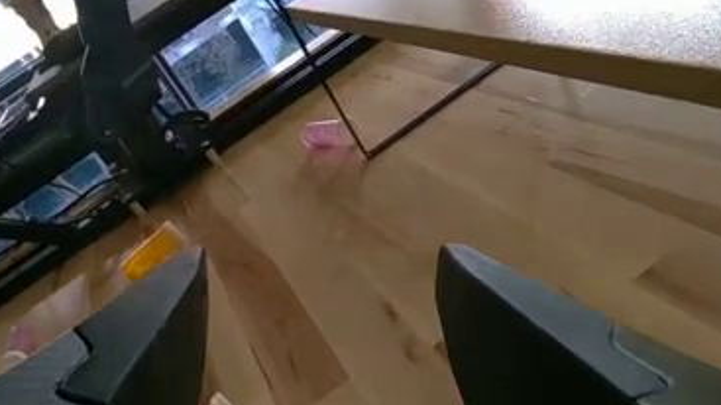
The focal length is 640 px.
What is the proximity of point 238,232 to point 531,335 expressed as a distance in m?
0.487

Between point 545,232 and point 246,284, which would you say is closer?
point 545,232

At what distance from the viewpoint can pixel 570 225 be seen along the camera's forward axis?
1.223 feet

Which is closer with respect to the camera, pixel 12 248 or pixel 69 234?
pixel 69 234

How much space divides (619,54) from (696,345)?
0.153 metres

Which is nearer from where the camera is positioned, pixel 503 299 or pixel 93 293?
pixel 503 299

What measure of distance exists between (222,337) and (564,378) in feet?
1.275

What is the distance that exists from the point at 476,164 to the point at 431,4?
17.7 centimetres

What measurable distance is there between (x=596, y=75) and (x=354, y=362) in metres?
0.218

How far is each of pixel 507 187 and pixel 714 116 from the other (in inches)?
4.70

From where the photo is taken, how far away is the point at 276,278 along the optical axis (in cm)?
46.7

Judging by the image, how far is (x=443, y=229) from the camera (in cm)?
42.2

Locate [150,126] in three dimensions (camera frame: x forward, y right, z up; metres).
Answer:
(0.716, -0.246, 0.088)

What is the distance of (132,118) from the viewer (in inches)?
27.31

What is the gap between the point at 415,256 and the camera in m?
0.412

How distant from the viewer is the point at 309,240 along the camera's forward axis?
48.6 cm

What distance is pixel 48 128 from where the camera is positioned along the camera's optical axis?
40.96 inches

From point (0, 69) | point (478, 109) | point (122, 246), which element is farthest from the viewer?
point (0, 69)

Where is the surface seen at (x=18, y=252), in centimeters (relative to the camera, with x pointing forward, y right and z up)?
(75.4, -43.0, -6.4)

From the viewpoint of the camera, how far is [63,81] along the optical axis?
0.999 metres

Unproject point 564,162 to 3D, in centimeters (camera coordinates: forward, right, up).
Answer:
(41.8, 12.6, 2.6)

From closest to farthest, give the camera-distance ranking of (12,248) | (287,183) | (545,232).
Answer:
1. (545,232)
2. (287,183)
3. (12,248)

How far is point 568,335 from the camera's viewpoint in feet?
0.254
